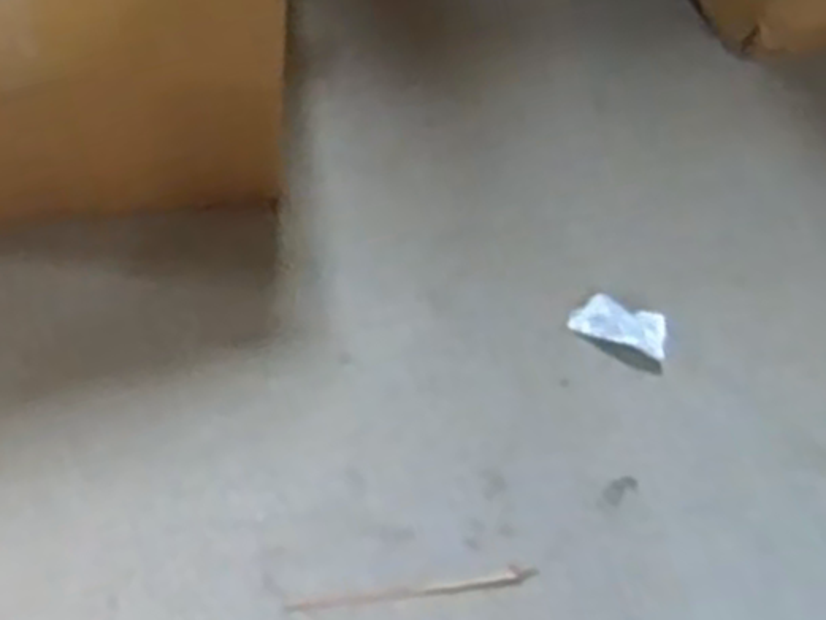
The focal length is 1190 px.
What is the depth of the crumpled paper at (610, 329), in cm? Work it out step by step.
Endpoints: (570, 312), (666, 346)
True size ≈ 9.6 cm
Size in pixels = √((666 − 570)² + (346 − 312)²) = 102 px
Distance from the camera = focal length × true size ÷ size in pixels = 1190 × 9.6 ÷ 102 = 112.0 cm
